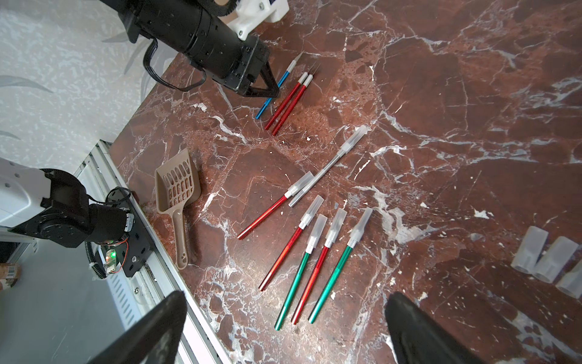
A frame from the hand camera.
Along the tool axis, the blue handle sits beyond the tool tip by 35.2 cm.
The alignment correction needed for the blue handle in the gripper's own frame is 0.0 cm to the right and 8.6 cm up.
